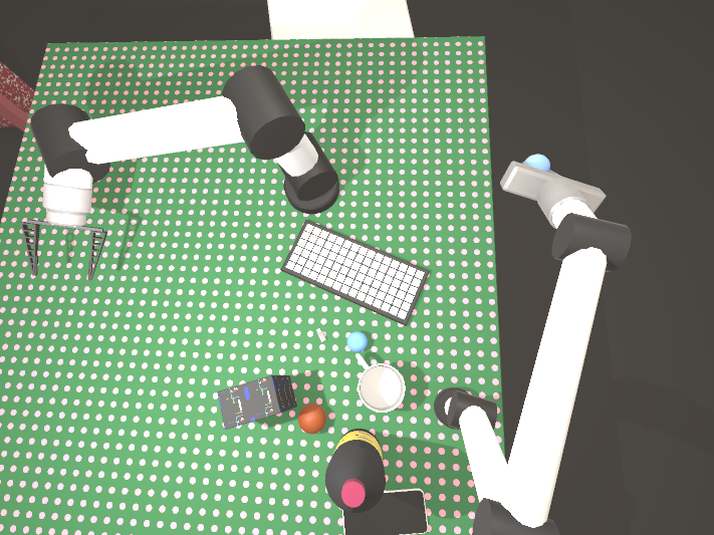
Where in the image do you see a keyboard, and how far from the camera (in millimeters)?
[355, 272], 898 millimeters

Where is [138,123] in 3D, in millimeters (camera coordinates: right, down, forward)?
(-355, -233, 657)

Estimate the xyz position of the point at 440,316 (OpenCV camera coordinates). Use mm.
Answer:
(177, 105, 885)

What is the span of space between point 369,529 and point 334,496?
0.276 metres

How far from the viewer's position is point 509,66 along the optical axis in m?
1.784

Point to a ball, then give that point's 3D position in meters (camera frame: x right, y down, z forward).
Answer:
(312, 419), at (-0.085, 0.291, 0.784)

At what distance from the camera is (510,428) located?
1.413 m

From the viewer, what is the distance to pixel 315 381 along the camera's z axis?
0.857 m

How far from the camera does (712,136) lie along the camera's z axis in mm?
1671

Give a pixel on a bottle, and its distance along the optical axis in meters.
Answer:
[355,472], 0.555 meters

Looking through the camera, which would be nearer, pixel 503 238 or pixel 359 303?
pixel 359 303

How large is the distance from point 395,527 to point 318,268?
0.529 m

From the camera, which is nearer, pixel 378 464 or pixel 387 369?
pixel 378 464

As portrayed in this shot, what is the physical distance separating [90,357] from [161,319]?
17.2 centimetres

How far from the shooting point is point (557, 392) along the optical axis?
433 mm

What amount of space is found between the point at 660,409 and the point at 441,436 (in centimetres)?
104.6

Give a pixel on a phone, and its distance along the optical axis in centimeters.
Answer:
[390, 516], 78.1 centimeters

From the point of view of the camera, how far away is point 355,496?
51.8 cm

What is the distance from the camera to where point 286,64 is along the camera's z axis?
1.064m

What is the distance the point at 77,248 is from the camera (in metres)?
0.950

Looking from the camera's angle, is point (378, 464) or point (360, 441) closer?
point (378, 464)
